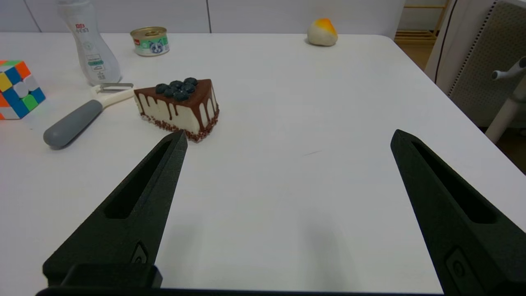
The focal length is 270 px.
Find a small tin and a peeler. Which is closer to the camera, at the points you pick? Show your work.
Small tin: at (150, 40), depth: about 51.8 cm
Peeler: at (79, 118), depth: about 33.4 cm
Compare the depths: 33.4 < 51.8
Closer: peeler
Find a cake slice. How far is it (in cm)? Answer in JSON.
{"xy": [181, 107], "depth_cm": 29.4}
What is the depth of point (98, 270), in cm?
6.4
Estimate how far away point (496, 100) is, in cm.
118.0
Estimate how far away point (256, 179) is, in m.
0.280
